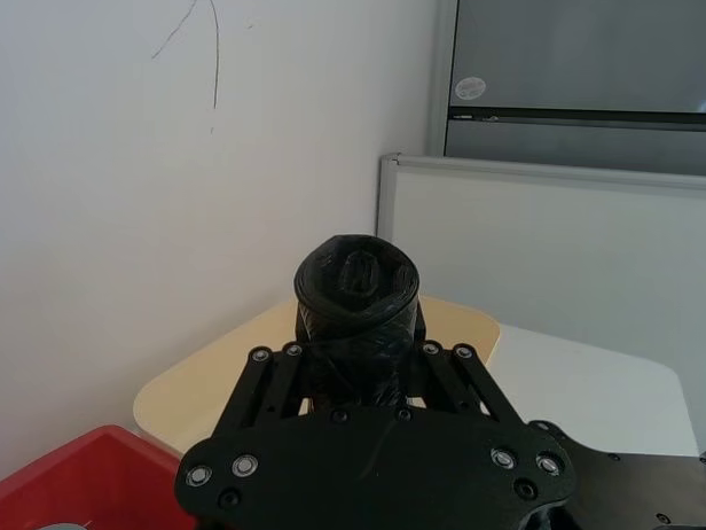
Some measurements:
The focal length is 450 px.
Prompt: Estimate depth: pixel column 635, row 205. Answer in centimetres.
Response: 64.0cm

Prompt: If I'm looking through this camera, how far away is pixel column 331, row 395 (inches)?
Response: 5.9in

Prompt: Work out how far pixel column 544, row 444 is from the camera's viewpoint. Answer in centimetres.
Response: 10.5cm

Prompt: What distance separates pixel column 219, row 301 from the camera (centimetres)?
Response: 52.9cm

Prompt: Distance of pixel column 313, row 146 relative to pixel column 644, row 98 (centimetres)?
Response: 60.7cm

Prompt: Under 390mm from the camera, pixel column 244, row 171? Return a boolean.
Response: false

